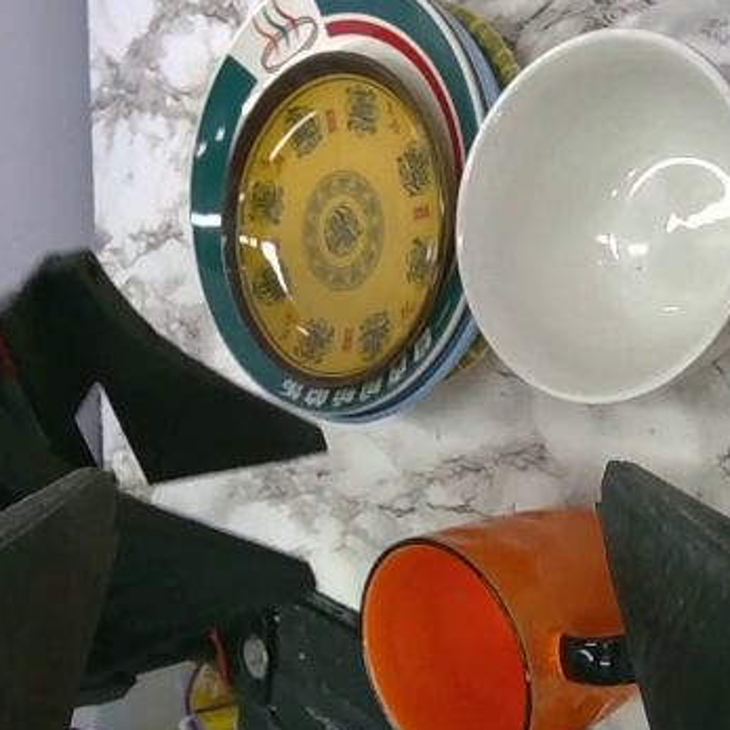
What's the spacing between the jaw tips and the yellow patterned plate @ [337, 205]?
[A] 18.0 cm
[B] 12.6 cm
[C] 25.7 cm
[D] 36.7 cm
C
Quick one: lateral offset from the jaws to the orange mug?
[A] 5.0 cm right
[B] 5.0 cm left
A
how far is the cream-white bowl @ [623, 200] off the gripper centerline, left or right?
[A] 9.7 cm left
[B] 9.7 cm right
B
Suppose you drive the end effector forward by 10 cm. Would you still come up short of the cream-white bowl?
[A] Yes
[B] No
A
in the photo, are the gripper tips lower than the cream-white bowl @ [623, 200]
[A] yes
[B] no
A
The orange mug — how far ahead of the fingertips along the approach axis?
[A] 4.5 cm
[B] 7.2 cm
A
